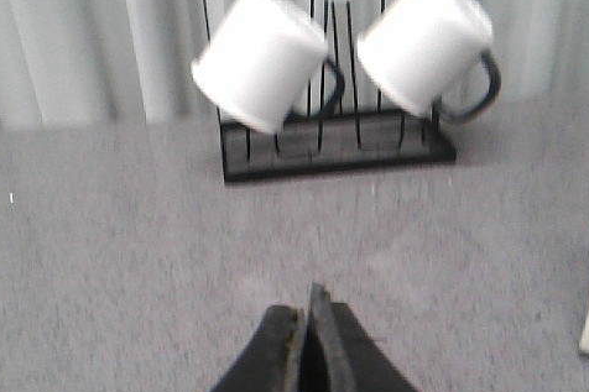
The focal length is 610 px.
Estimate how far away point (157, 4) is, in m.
0.66
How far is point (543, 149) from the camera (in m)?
0.61
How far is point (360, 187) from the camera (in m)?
0.56
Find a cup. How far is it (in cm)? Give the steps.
Location: (432, 34)
Opposite edges: (394, 101), (482, 9)
Span in pixels = √((482 − 394)² + (101 − 9)²) = 127 px
Physical span ≈ 11.3 cm
Depth = focal length × physical span ÷ span in pixels = 610 × 11.3 ÷ 127 = 54.3 cm
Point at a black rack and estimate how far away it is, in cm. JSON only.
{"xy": [349, 139], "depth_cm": 64.1}
